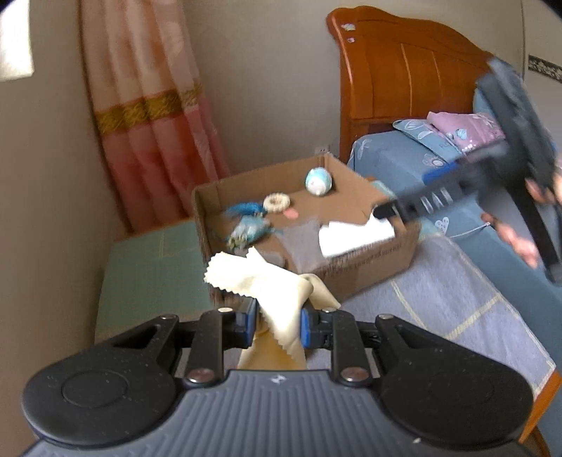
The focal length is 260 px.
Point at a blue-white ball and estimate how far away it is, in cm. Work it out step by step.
Pixel: (319, 178)
Edge pixels: (308, 172), (328, 191)
Apparent size = √((328 − 308)² + (191 − 172)²) = 28 px
Actual size ≈ 4.7 cm
Depth = focal length × actual size ÷ apparent size = 260 × 4.7 ÷ 28 = 43.6 cm
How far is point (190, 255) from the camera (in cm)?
38.8
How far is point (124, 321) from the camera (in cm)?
29.6
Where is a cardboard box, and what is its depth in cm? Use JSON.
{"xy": [352, 272], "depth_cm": 27.3}
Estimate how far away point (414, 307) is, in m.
0.29
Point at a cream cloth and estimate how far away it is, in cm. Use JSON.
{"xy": [281, 292], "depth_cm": 12.7}
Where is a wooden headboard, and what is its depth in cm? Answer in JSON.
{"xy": [400, 67], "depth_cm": 94.4}
